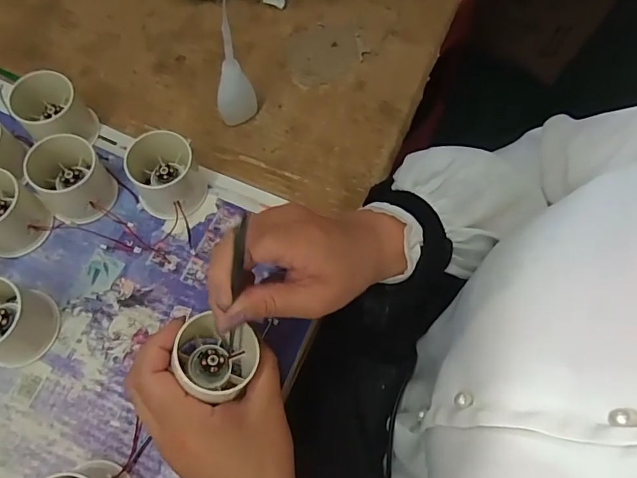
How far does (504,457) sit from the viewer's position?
0.690 feet

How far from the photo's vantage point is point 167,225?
0.364m

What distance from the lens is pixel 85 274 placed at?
34.6 cm

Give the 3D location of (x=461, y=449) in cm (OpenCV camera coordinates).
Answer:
(7.0, 10.4, 23.1)

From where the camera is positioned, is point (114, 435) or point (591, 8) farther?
point (591, 8)

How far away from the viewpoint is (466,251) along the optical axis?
0.342 meters

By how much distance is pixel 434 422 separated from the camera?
0.860ft

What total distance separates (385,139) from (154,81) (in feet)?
0.739

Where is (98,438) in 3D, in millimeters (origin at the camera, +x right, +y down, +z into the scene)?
(-152, 137, 305)

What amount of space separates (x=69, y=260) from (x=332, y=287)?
221 millimetres

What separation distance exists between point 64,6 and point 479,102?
1.373m

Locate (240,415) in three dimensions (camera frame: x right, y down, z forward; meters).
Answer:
(-0.047, 0.104, 0.268)

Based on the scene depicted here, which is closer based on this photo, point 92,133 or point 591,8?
point 92,133

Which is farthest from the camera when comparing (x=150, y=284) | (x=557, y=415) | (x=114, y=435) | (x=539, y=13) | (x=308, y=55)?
(x=539, y=13)

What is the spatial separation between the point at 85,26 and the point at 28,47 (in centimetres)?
5.7

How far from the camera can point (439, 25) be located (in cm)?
47.3

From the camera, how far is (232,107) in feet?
1.280

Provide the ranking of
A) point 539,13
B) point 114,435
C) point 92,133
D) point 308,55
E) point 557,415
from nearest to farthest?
point 557,415 < point 114,435 < point 92,133 < point 308,55 < point 539,13

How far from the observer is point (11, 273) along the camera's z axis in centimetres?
33.9

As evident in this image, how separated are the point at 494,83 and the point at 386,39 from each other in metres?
1.168

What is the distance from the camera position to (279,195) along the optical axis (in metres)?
0.381

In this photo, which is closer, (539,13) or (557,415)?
(557,415)

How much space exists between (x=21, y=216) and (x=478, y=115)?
1524 millimetres
